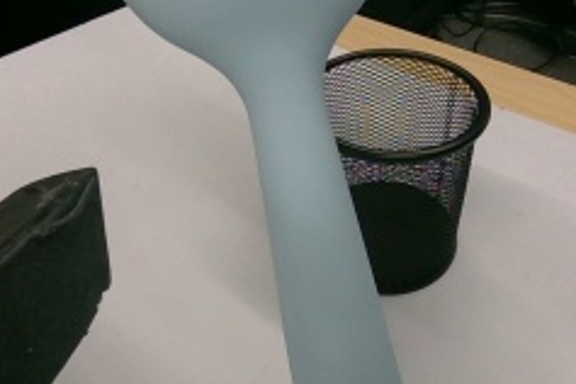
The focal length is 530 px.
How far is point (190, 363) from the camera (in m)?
0.252
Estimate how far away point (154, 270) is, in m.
0.296
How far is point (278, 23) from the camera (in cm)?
11.7
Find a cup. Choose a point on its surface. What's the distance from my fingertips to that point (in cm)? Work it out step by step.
Where the fingertips would meet: pixel (356, 183), depth ≈ 11.2 cm
Cup: pixel (407, 103), depth ≈ 28.4 cm
Ahead = object depth - fingertip depth = 28.4 - 11.2 = 17.2 cm
Right of the fingertips ≈ 4.1 cm
Down from the fingertips ≈ -3.3 cm
Distance = sqrt(ahead^2 + right^2 + down^2) = sqrt(17.2^2 + 4.1^2 + (-3.3)^2) = 18.0 cm
